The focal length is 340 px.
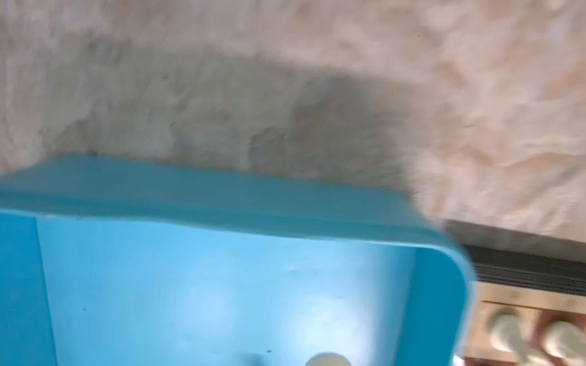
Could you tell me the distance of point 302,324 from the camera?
0.592ft

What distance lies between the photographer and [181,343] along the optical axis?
0.18m

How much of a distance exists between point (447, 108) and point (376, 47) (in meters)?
0.04

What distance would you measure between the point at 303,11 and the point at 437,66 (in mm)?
62

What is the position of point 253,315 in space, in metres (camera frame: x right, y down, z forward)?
(-0.020, 0.066, 0.180)

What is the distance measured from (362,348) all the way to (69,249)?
156 mm

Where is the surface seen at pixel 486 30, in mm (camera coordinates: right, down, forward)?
(85, -61, 149)

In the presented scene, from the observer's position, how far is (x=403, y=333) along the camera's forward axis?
0.18 meters

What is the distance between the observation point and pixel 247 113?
161 mm

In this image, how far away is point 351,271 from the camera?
0.17 metres

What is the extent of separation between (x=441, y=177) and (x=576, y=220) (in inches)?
3.04

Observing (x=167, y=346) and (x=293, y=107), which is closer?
(x=293, y=107)

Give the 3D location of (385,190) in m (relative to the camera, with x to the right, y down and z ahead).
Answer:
(0.046, 0.004, 0.166)

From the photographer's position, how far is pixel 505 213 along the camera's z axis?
0.17 meters

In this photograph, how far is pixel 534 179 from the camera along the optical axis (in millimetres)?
162

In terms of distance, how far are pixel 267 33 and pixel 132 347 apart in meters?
0.16

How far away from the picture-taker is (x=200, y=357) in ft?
0.61

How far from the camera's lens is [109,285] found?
17.7 centimetres

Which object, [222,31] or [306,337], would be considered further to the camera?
[306,337]

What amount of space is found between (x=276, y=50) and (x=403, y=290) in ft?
0.41
